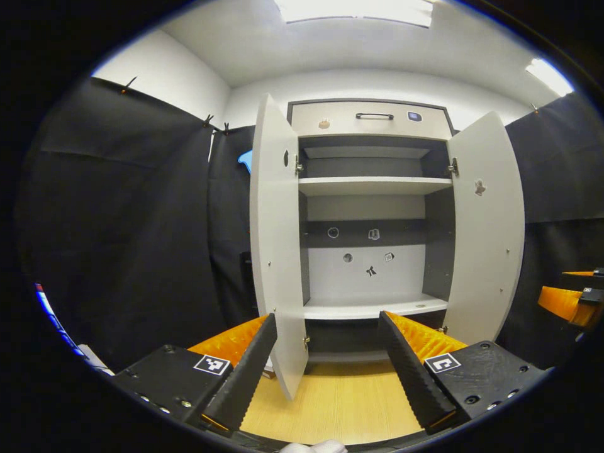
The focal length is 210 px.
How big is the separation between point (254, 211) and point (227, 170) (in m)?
0.890

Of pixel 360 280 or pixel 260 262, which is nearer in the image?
pixel 260 262

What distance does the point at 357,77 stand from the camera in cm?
131.6

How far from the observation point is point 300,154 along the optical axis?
0.604m

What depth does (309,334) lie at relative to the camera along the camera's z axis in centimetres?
63.4

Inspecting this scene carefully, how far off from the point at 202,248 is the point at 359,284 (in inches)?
30.82

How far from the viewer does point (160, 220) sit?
0.726m

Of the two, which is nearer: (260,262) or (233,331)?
(233,331)

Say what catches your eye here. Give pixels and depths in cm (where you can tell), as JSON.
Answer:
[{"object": "dark handle", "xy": [374, 116], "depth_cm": 48.6}, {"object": "book", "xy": [269, 369]}, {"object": "pale grey shoe cabinet", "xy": [370, 188]}]

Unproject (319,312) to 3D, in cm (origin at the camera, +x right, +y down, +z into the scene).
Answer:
(4.9, 30.7, 58.0)

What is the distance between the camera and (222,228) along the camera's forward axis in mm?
1015

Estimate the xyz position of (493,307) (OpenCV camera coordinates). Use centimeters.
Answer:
(39.7, 20.1, 24.4)

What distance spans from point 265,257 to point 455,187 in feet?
1.731

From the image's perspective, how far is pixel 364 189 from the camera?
627mm

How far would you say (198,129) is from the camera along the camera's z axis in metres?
0.879

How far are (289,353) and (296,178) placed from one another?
49.6 cm

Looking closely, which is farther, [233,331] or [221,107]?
[221,107]

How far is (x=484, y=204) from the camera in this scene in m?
0.311
